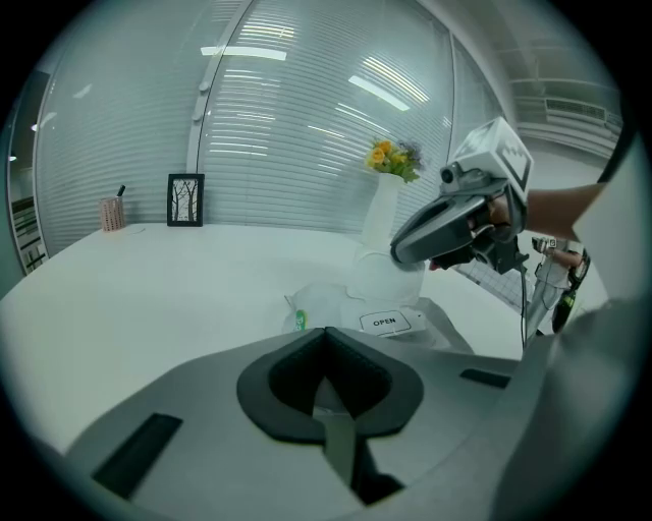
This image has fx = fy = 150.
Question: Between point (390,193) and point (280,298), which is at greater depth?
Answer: point (390,193)

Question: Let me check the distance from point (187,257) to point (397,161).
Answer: 22.6 inches

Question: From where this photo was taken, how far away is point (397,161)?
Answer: 15.4 inches

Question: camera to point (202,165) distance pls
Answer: 13.8 inches

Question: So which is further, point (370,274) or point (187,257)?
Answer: point (187,257)

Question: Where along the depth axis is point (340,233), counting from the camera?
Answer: 22.9 inches

